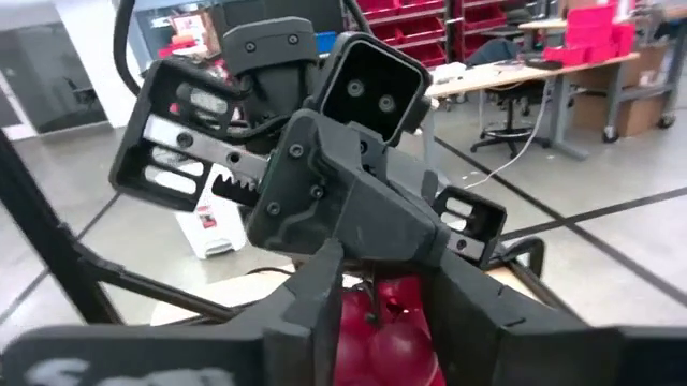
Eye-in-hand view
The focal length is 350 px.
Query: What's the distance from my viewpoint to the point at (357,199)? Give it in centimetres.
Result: Somewhere near 10.2 centimetres.
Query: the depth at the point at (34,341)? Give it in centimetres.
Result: It's 3.5 centimetres away.
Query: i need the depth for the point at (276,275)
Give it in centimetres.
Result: Around 74.6 centimetres.
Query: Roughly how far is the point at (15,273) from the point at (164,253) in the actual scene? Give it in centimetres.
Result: I'd say 115.0 centimetres.
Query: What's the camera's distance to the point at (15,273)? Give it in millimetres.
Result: That's 2523 millimetres.
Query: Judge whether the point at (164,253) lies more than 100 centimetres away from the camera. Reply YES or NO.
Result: YES
